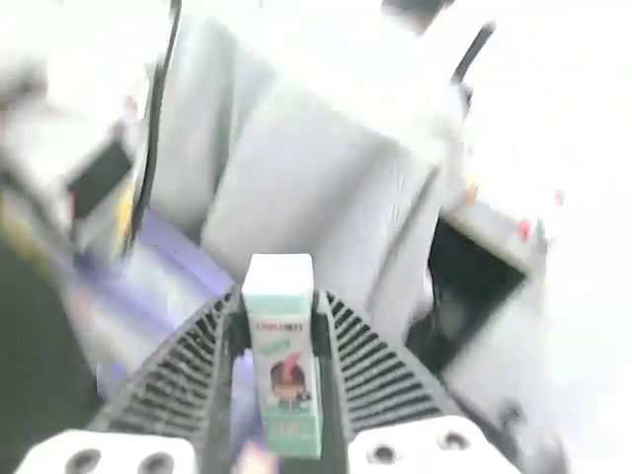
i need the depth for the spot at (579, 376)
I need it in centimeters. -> Approx. 123 centimeters.
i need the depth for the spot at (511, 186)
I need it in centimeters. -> Approx. 170 centimeters.
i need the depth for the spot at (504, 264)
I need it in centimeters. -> Approx. 142 centimeters.
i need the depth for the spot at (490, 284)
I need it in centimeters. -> Approx. 145 centimeters.
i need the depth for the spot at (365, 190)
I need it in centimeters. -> Approx. 59 centimeters.
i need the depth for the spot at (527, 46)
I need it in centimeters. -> Approx. 160 centimeters.
